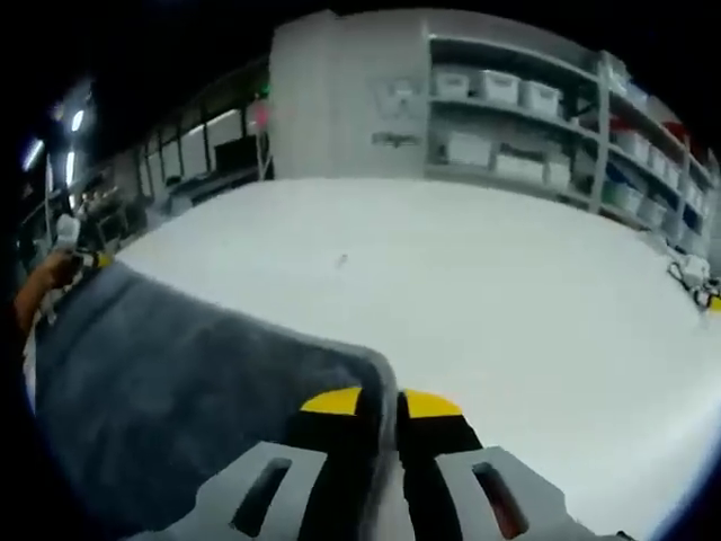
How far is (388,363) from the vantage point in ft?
0.456

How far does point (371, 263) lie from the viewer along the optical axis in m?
0.252

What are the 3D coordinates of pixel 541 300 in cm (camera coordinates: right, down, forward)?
(15.7, 1.8, 18.9)

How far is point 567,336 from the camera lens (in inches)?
5.79

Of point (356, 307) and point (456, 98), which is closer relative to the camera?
point (356, 307)

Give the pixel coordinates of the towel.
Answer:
[169,383]

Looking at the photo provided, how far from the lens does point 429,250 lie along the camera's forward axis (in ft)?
0.898

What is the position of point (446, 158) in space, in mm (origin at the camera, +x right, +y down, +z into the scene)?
(598, -1047, 1784)

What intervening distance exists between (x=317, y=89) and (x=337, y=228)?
241.0 cm

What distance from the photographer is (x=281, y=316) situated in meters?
0.181

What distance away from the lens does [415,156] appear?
2098mm

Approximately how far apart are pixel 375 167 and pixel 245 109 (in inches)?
93.18

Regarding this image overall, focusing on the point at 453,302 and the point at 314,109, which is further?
the point at 314,109

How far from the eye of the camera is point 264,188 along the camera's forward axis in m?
0.705

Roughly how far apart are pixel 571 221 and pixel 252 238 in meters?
0.686

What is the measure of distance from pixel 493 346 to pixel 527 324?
0.146 feet

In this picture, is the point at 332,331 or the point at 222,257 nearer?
the point at 332,331

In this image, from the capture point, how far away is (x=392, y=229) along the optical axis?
332 millimetres
